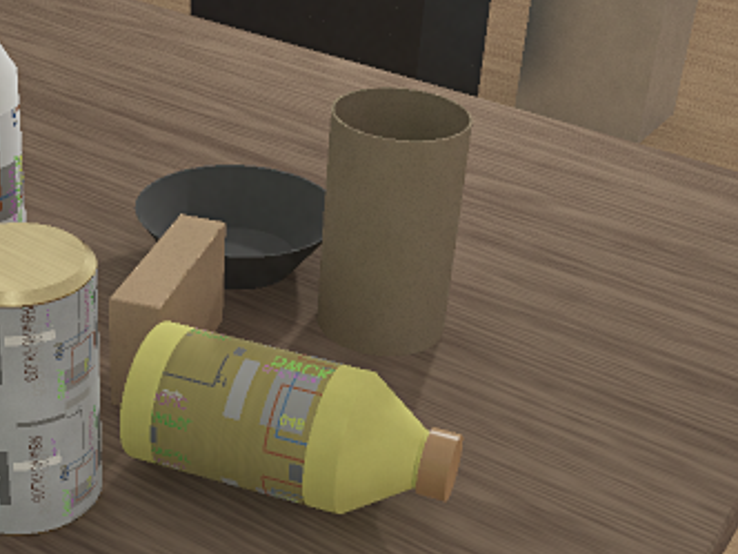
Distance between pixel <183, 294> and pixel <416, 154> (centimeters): 13.5 centimeters
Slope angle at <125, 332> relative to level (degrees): 90°
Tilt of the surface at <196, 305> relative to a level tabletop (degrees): 90°
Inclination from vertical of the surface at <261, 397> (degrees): 53°
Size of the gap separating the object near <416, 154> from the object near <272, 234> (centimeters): 0.8 centimeters
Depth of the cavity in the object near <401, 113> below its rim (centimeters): 12.2 centimeters
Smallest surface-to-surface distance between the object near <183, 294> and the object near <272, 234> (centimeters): 0.8 centimeters
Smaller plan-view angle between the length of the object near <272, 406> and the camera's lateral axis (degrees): 17°
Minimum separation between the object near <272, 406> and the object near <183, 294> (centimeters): 0.7 centimeters
